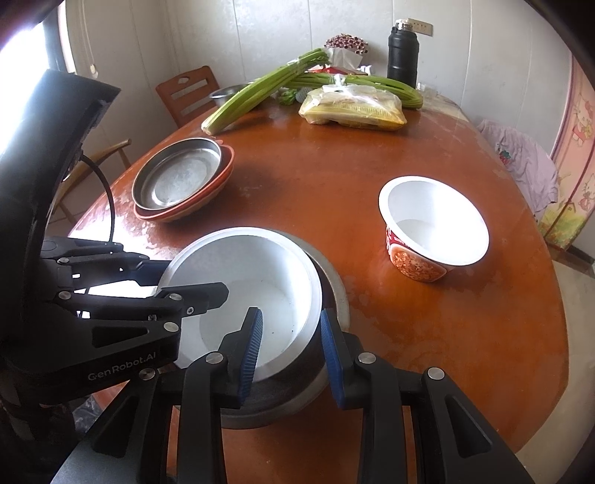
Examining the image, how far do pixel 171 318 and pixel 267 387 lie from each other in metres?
0.060

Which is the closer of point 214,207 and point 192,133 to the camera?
point 214,207

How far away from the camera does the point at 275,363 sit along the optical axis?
0.104m

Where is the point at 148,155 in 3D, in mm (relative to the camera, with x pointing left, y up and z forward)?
(347, 239, 433)

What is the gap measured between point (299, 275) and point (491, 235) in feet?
0.854

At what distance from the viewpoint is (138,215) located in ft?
0.772

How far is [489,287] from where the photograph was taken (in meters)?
0.172

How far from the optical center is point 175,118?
88.7cm

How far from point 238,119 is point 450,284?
1.776ft

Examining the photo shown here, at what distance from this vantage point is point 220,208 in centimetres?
27.0

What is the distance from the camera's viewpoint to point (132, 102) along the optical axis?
79.6cm

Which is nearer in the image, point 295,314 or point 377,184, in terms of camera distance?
point 295,314

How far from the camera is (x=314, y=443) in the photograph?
0.118m

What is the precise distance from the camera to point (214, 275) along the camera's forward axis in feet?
0.546

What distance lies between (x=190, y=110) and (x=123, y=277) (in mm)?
1245

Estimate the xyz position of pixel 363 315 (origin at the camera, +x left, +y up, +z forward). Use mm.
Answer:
(-56, -49, 175)

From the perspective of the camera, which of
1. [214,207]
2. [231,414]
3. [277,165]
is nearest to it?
[231,414]

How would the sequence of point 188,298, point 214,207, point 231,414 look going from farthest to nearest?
1. point 214,207
2. point 188,298
3. point 231,414

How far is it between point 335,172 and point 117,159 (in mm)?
1133

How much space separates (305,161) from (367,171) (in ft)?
0.299

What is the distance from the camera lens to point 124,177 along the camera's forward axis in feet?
1.264

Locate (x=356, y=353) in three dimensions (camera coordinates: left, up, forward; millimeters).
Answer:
(-25, -39, 82)
